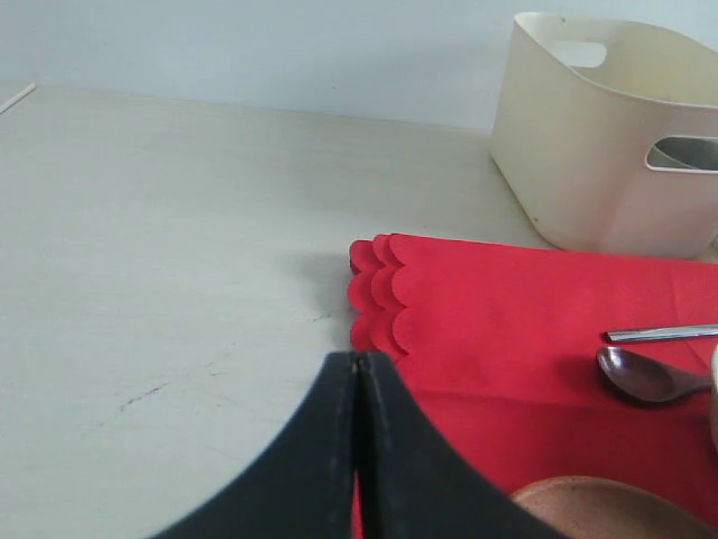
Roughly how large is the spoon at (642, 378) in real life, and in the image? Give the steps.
Actual size ≈ 6.0 cm
Opposite edges: (598, 364), (690, 393)
Size in the image = √((690 − 598)² + (393 − 364)²) = 96 px
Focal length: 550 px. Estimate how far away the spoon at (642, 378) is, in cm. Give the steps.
Distance from the camera = focal length × actual size / size in the image = 550 × 6.0 / 96 = 34.4 cm
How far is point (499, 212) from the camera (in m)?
0.525
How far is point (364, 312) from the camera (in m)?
0.381
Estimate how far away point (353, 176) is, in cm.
55.6
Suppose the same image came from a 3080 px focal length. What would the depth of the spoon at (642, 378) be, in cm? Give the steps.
Distance from the camera = focal length × actual size / size in the image = 3080 × 6.0 / 96 = 192.5 cm
